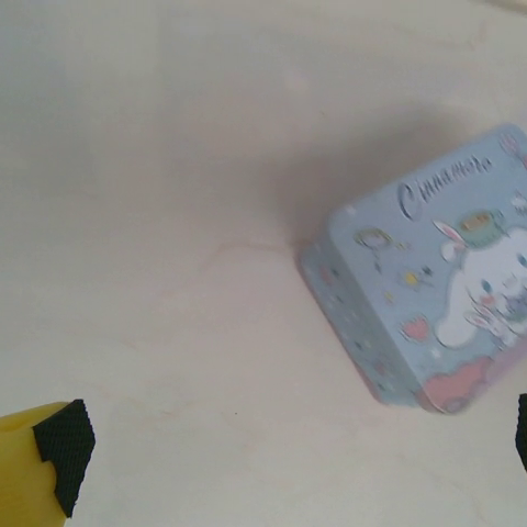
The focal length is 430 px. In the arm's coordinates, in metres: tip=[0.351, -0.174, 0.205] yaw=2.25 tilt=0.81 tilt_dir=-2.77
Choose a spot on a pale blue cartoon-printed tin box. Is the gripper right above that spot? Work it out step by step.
Pale blue cartoon-printed tin box: at (459, 276)
Going straight down, the gripper lands at: (208, 411)
Offset right in the picture ≈ 0.133 m
Offset up in the picture ≈ 0.075 m
Picture right, in the arm's axes = (cos(yaw), sin(yaw)) = (cos(2.25), sin(2.25)) = (-0.628, 0.778)
Picture up, in the arm's axes = (-sin(yaw), cos(yaw)) = (-0.778, -0.628)
Move = offset right × picture right + offset up × picture up = 0.133 × (-0.628, 0.778) + 0.075 × (-0.778, -0.628) = (-0.142, 0.056) m
New position = tip + move = (0.351, -0.174) + (-0.142, 0.056) = (0.209, -0.118) m
Distance to move = √((-0.142)² + 0.056²) = 0.153 m
Lined up (within 0.02 m)? 0.153 ≥ 0.02, so no
